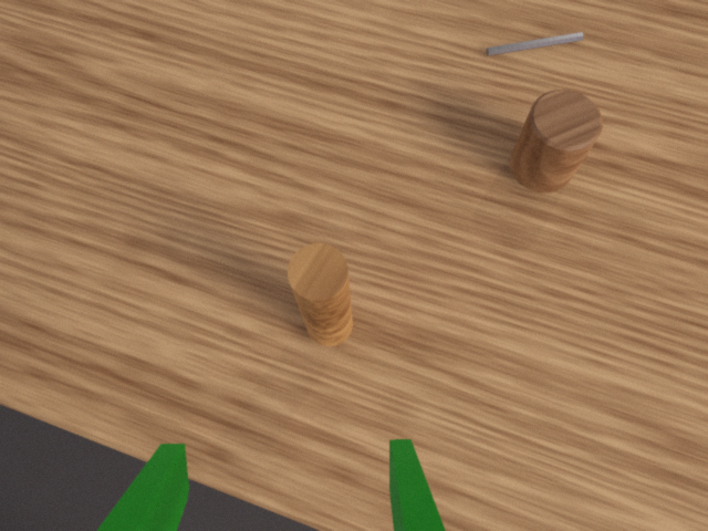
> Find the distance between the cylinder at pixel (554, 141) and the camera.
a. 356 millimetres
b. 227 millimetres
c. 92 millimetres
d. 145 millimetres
b
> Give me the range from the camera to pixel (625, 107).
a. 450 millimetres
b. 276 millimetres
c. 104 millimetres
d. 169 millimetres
b
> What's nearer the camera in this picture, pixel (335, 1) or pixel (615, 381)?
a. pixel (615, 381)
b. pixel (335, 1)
a
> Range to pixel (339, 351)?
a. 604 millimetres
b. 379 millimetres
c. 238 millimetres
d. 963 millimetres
c
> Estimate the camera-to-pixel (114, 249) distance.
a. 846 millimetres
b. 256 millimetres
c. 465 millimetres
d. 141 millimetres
b
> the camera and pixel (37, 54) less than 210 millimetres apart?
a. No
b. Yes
a
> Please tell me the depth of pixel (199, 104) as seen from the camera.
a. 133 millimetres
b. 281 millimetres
b
